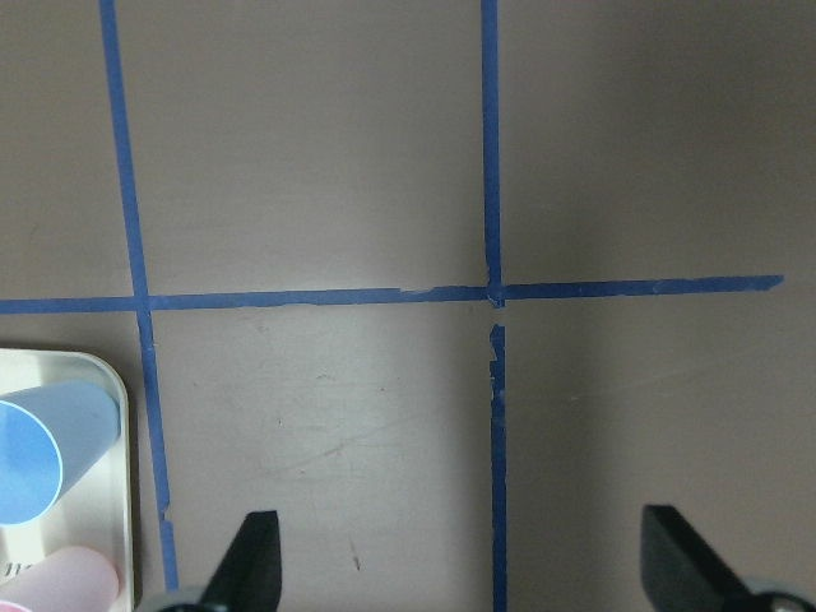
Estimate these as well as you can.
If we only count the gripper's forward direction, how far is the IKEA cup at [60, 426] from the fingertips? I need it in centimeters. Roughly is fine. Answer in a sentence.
The remaining forward travel before the fingers are even with the IKEA cup at [60, 426] is 19 centimeters.
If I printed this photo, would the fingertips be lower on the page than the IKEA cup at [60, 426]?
Yes.
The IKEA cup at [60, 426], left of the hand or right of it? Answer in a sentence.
To bring the tool in line with the IKEA cup at [60, 426], nudge it left.
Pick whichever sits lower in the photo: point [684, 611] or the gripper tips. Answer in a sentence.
In the photo, point [684, 611] appears lower than the gripper tips.
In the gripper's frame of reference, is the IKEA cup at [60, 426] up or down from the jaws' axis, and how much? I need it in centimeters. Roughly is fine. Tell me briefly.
Move 3 centimeters down.
